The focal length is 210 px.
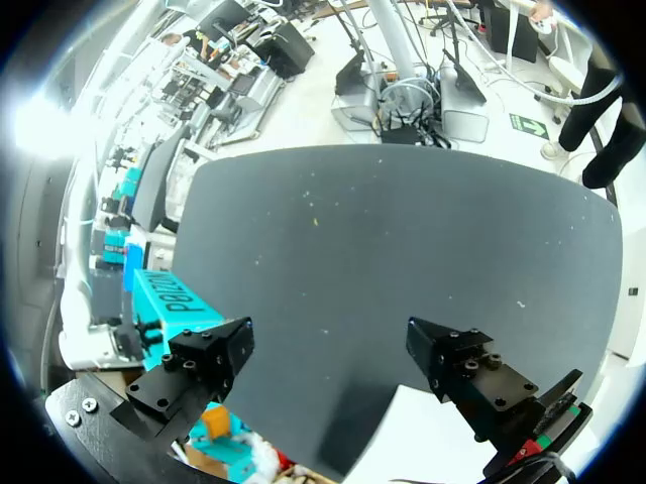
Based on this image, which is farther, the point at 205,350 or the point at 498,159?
the point at 498,159

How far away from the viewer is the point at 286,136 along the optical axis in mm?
1497

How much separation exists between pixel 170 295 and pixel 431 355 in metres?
0.573

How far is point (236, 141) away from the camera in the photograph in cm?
183.6

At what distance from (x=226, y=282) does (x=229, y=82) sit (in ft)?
6.976

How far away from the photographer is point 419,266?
0.885ft

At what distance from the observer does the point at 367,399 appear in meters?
0.266

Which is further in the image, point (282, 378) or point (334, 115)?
point (334, 115)

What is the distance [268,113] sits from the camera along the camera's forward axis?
5.573 feet

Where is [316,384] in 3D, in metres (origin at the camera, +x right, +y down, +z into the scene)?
(-0.020, 0.234, 0.310)

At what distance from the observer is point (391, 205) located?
0.300 metres

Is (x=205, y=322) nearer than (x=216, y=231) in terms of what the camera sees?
Yes

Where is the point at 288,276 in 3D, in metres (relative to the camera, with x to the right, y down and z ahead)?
(-0.070, 0.051, 0.367)

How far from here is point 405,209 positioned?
29.0 centimetres

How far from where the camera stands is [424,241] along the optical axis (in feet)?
0.890

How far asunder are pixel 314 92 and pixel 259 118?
55.5 cm

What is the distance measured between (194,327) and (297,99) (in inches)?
74.97
